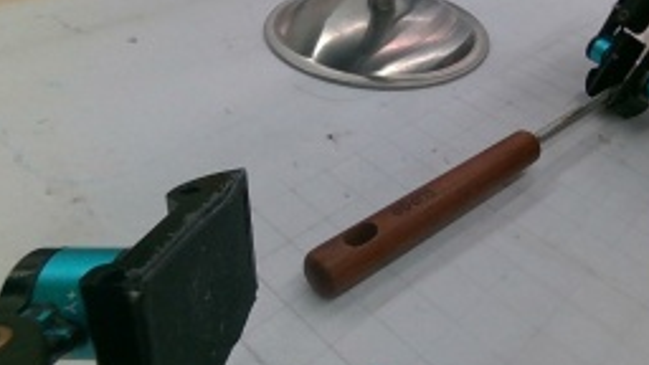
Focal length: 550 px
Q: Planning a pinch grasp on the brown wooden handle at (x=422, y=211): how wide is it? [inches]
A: It's about 0.7 inches across.
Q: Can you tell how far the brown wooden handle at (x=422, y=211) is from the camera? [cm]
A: It's about 22.4 centimeters away.
